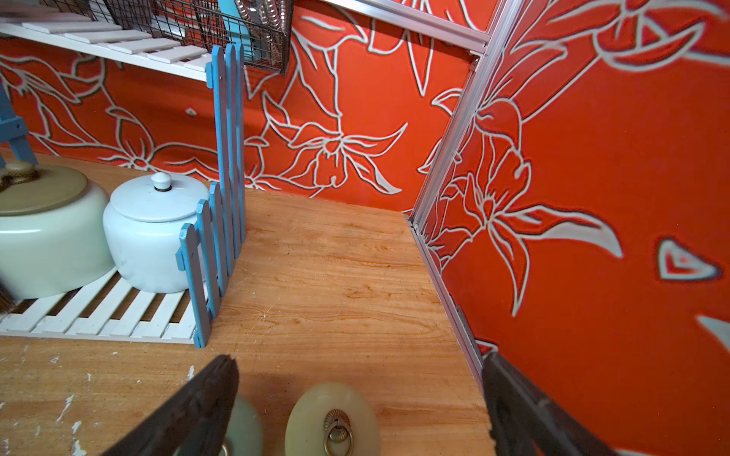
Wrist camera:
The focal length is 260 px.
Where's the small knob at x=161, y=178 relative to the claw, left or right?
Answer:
Left.
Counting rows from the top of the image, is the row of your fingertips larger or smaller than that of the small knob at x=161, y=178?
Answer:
Larger.
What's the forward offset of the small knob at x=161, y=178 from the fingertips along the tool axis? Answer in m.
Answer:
0.230 m.
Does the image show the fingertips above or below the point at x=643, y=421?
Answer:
Above.
